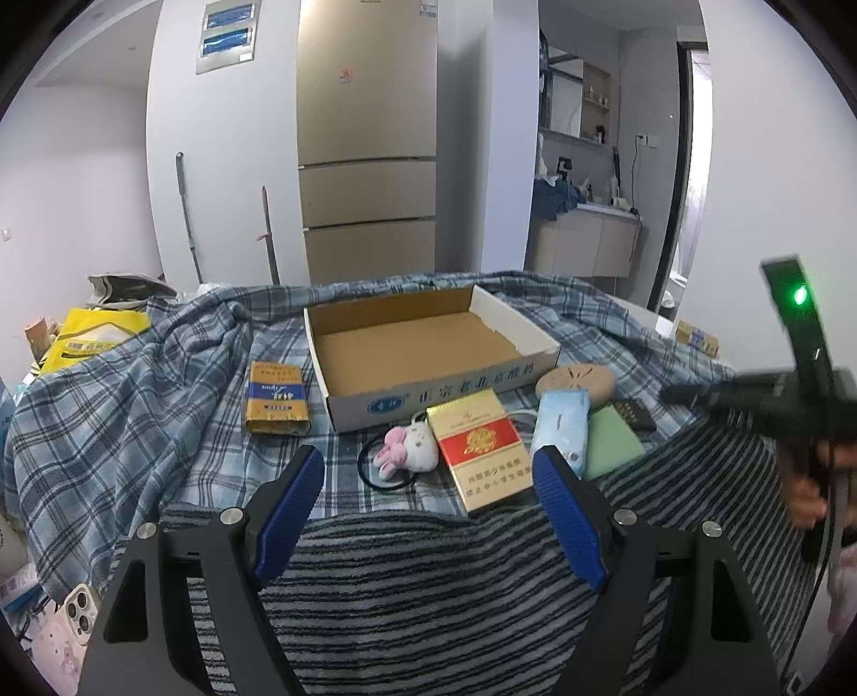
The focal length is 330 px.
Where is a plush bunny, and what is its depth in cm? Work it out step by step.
Position in the image: (408, 448)
Edge pixels: (399, 427), (408, 470)
Span in pixels = sqrt((408 - 399)^2 + (470 - 427)^2) = 44 px
Actual span ≈ 3.2 cm
Distance from the camera = focal length * actual span / span in pixels = 330 * 3.2 / 44 = 24.0 cm
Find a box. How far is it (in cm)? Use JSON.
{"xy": [483, 450], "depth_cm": 22.5}
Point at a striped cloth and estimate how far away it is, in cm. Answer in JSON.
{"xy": [385, 603], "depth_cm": 12.9}
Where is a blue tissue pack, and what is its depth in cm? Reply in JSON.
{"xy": [563, 411], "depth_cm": 25.0}
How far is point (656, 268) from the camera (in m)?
1.698
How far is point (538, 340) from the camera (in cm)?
36.3
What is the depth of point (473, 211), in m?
1.458
